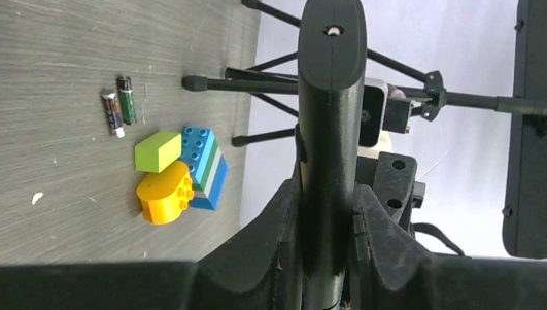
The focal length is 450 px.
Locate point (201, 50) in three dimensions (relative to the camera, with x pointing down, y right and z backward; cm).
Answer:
(-12.8, -8.7, -55.8)

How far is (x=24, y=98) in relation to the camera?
0.299 m

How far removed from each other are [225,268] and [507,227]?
631 millimetres

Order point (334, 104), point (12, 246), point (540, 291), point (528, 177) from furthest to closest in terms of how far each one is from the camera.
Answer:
point (528, 177), point (12, 246), point (334, 104), point (540, 291)

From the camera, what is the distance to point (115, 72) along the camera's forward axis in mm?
392

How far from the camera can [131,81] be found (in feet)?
1.371

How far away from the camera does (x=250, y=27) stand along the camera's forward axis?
0.748 m

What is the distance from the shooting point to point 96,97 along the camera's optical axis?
37.0 cm

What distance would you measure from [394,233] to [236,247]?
33mm

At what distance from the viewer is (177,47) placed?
1.624 ft

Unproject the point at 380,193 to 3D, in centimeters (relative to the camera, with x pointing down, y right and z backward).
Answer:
(2.0, 5.7, -23.2)

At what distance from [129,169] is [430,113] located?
1.261 feet

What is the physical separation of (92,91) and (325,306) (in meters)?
0.288

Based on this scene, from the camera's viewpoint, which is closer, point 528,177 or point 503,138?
point 528,177

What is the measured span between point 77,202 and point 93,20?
5.54 inches

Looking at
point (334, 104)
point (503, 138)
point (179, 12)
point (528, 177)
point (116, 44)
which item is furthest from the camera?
point (503, 138)

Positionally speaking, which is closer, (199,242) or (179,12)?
(179,12)

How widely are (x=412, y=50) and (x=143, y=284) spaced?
32.13 inches

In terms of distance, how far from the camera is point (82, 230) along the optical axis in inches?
14.92

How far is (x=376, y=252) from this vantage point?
0.084 meters

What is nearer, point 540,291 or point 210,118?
point 540,291

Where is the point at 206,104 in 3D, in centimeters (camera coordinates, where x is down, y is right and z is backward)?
(-6.7, -8.6, -60.3)

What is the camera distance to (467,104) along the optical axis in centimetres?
56.8
